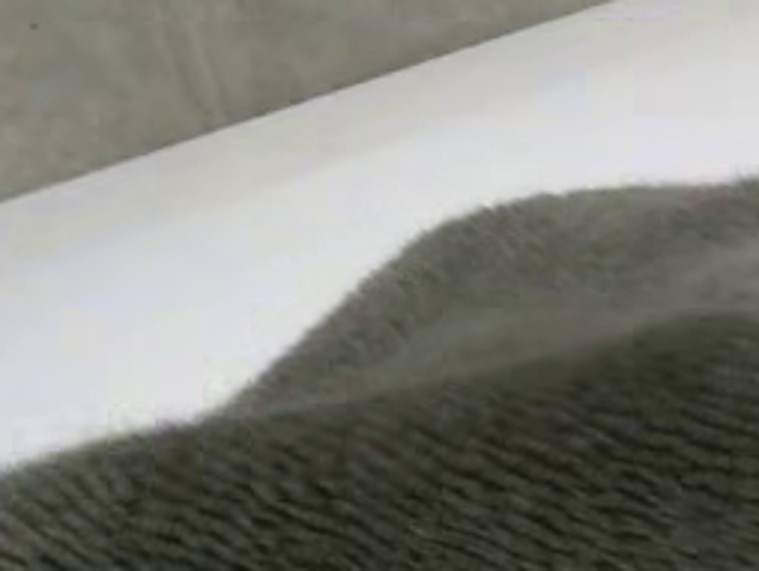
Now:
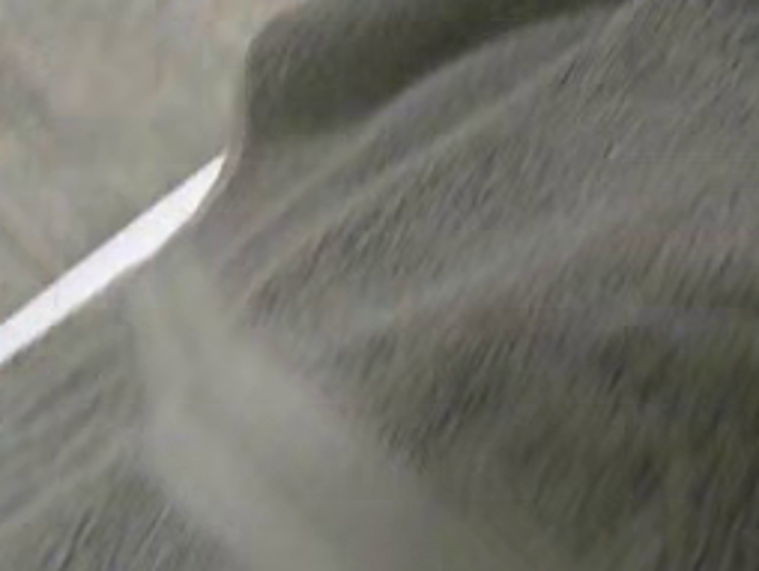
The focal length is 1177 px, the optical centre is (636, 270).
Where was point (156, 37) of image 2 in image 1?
out of view
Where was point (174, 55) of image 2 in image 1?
out of view
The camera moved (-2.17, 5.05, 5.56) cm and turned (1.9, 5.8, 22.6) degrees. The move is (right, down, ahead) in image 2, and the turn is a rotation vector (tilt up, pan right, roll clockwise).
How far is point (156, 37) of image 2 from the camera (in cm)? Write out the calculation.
Same point in image 1: out of view, so can't triangulate
Depth ≈ 65.6 cm
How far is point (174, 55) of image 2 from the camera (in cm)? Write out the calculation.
Same point in image 1: out of view, so can't triangulate
Depth ≈ 66.2 cm
